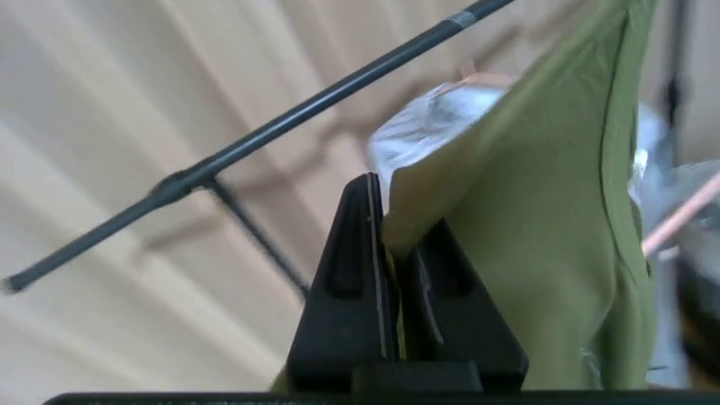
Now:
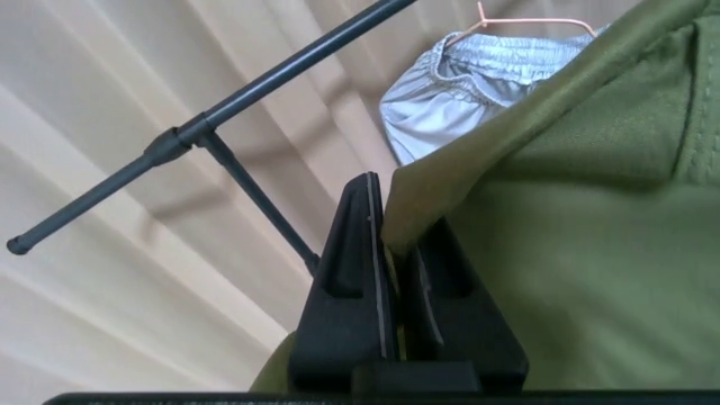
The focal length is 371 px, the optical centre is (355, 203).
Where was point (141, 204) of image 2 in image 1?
[136, 235]
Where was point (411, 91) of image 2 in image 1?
[400, 132]
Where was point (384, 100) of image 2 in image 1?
[374, 138]
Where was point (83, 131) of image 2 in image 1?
[81, 165]
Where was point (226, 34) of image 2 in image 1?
[225, 72]
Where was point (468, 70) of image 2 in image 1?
[456, 116]
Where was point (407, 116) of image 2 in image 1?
[396, 155]
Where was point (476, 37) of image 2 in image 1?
[462, 90]
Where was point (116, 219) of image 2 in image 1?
[109, 250]
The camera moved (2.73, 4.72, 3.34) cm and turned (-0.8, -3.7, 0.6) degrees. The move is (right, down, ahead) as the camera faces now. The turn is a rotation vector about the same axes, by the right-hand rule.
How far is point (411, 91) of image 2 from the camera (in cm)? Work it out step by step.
Match in image 1: (400, 132)
Lens distortion: small
Without the rotation = (400, 132) rotated by (0.8, 3.7, -0.6) degrees = (424, 125)
Parallax in y = 125 - 91 = 34 px
Pixels from centre = 125 - 203 = -78 px
Depth = (focal length * move down - pixels from centre * move ahead) / parallax = (371 * 4.72 - (-78) * 3.34) / 34 = (1751.12 - (-260.52)) / 34 = 2011.64 / 34 = 59.2 cm
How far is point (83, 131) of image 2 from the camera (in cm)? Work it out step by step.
Match in image 1: (81, 165)
Lens distortion: small
Without the rotation = (81, 165) rotated by (0.8, 3.7, -0.6) degrees = (116, 164)
Parallax in x = 116 - 83 = 33 px
Pixels from centre = 116 - 355 = -239 px
Depth = (focal length * move right - pixels from centre * move ahead) / parallax = (371 * 2.73 - (-239) * 3.34) / 33 = (1012.83 - (-798.26)) / 33 = 1811.09 / 33 = 54.9 cm
